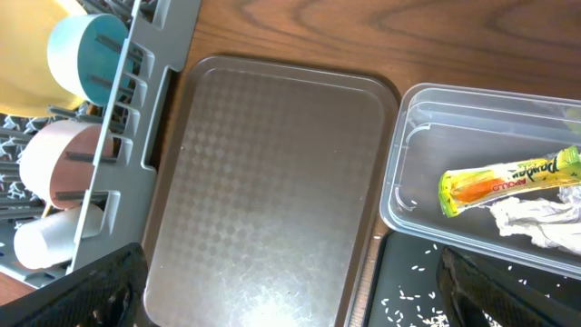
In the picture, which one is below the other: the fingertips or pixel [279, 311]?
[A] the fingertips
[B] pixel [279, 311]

[B] pixel [279, 311]

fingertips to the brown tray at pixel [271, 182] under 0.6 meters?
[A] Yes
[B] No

[A] Yes

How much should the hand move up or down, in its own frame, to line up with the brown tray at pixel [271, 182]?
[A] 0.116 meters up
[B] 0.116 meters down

[B] 0.116 meters down

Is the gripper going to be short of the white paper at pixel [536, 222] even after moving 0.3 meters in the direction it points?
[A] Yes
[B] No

[B] No

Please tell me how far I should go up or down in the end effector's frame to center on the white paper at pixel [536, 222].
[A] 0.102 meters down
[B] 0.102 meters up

[A] 0.102 meters down

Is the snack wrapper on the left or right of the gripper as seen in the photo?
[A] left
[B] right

[B] right

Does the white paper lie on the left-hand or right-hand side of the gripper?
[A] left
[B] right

[B] right

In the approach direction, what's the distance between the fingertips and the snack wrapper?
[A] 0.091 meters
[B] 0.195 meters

[B] 0.195 meters

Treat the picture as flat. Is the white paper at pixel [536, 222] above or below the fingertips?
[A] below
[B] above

[B] above

